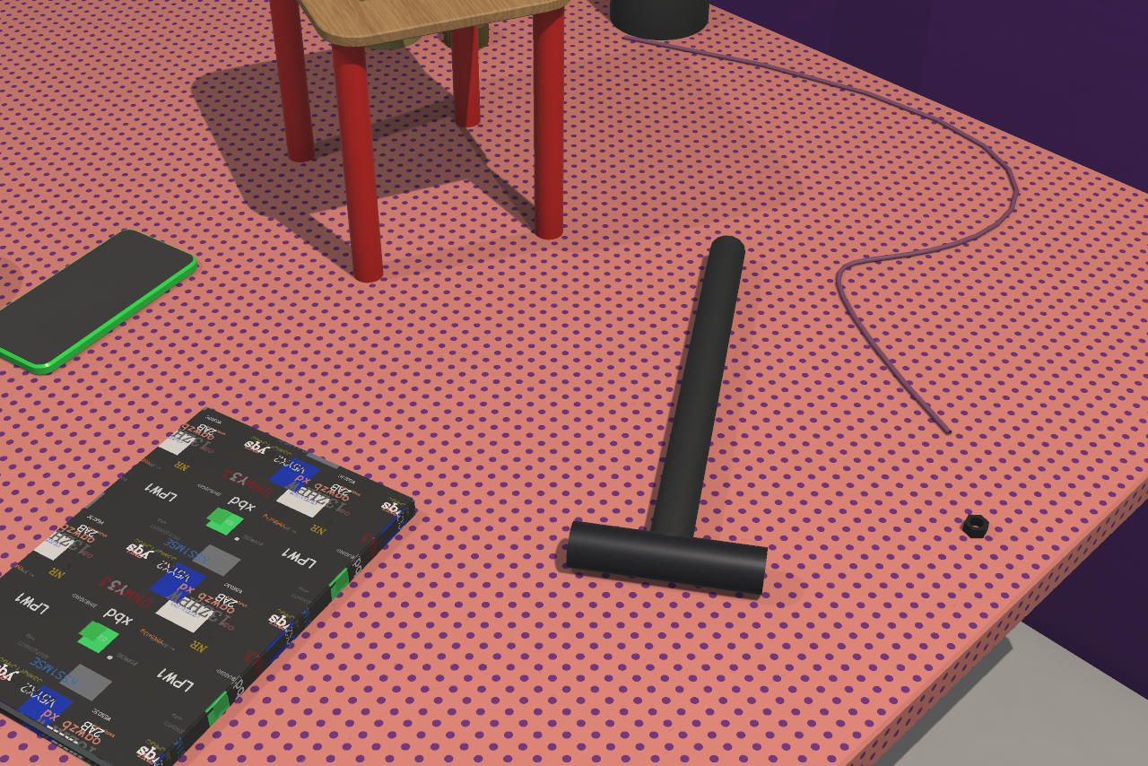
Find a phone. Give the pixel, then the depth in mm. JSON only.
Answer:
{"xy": [89, 300], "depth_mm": 1091}

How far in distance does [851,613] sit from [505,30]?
0.71m

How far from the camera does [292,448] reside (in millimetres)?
971

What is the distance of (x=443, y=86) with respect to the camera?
1.33 meters

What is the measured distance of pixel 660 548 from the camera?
0.89 metres

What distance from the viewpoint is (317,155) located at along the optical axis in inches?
49.24

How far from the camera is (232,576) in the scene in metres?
0.89

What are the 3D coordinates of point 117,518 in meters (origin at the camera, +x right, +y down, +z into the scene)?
(-0.262, 0.078, 0.924)

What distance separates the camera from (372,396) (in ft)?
3.38

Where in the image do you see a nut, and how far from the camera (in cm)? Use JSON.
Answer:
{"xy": [976, 522], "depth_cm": 94.2}

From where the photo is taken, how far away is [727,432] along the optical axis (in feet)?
3.30

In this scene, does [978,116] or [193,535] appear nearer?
[193,535]

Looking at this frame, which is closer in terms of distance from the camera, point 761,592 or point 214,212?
point 761,592

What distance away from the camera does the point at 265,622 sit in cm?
86.5

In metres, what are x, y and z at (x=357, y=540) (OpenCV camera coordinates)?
(-0.123, 0.089, 0.912)

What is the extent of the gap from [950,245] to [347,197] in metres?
0.43

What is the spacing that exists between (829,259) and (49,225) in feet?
1.86

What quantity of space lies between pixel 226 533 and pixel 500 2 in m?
0.38

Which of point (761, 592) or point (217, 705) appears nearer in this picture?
point (217, 705)
